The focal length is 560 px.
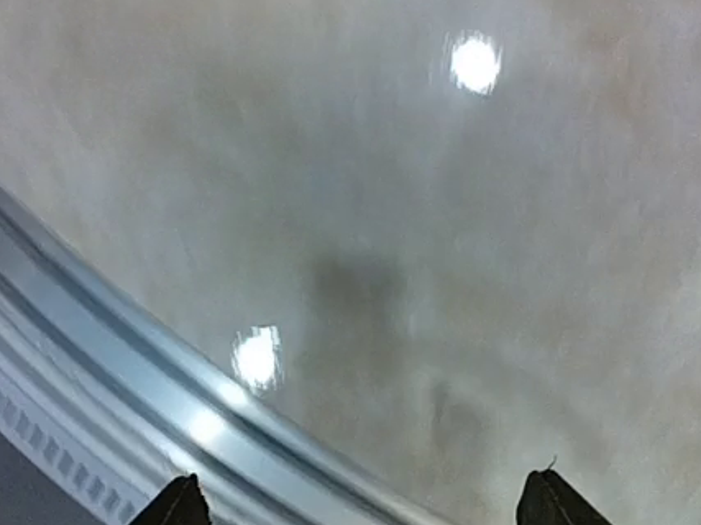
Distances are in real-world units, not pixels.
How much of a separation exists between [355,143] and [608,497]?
8.14 inches

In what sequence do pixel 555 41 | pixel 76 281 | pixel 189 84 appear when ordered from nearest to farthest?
pixel 555 41 → pixel 189 84 → pixel 76 281

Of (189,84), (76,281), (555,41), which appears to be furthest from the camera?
(76,281)

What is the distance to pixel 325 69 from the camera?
0.732 feet

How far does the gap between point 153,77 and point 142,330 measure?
118 mm

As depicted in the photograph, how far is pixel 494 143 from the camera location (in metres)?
0.220

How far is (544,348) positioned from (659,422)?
0.073 metres

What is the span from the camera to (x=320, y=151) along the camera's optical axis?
229 mm

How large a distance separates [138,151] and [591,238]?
0.666ft

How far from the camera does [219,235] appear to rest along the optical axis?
0.240 metres

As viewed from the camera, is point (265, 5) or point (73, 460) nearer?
point (265, 5)

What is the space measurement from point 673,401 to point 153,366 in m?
0.246

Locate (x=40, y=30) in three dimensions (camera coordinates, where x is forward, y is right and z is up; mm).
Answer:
(236, -158, 114)

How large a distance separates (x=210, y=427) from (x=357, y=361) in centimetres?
8.0

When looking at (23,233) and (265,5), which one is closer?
(265,5)

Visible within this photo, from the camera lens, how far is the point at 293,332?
9.58 inches

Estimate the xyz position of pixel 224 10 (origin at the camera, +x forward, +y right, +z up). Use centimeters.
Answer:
(22.4, -5.6, 11.0)

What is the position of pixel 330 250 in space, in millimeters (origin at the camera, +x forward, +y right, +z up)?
(235, -8, 5)

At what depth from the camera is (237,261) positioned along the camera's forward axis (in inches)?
9.50

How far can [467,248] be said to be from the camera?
8.98 inches

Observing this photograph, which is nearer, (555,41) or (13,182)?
(555,41)

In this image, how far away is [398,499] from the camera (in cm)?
25.1

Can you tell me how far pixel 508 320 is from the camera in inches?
9.08
